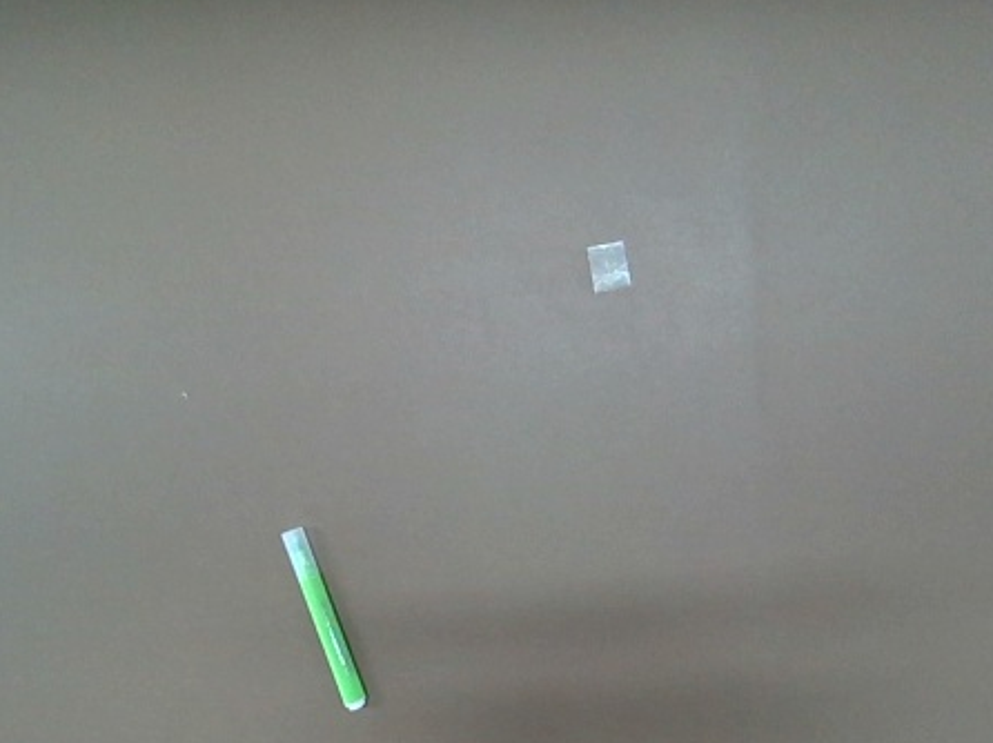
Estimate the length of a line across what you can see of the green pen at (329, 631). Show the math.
Real size ≈ 13.2 cm
Opposite edges: (291, 529), (358, 708)
Apparent size = sqrt((358 - 291)^2 + (708 - 529)^2) = 191 px
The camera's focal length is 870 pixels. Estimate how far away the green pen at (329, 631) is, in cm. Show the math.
Depth = focal length * real size / apparent size = 870 * 13.2 / 191 = 60.1 cm
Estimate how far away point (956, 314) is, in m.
0.536
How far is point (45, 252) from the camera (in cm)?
58.7
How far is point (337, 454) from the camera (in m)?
0.583
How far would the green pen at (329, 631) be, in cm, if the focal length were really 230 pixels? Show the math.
Depth = focal length * real size / apparent size = 230 * 13.2 / 191 = 15.9 cm
